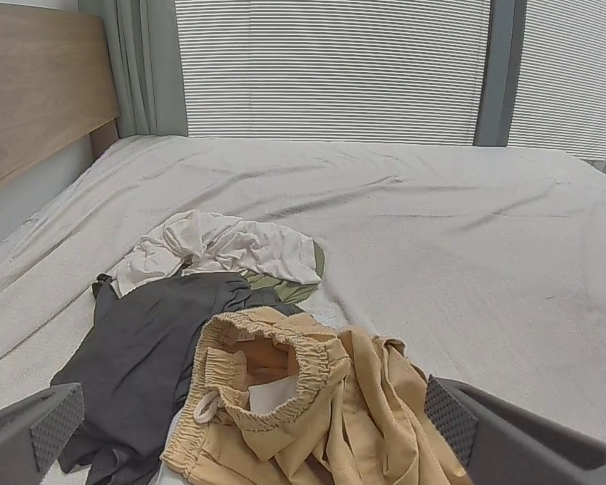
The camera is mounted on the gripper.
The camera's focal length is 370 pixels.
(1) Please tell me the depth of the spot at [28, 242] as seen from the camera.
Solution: 593 millimeters
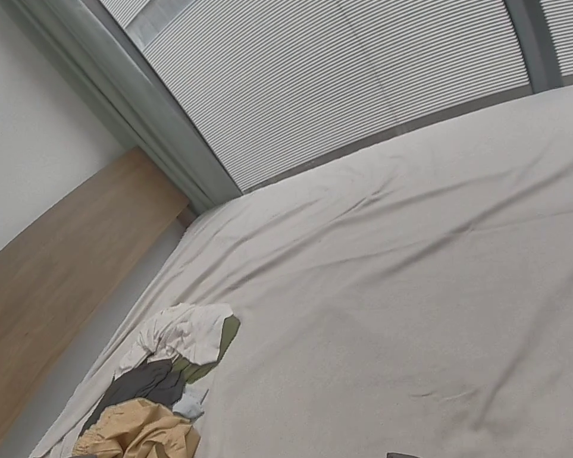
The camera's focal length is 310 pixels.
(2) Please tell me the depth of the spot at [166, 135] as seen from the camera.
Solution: 1318 millimeters
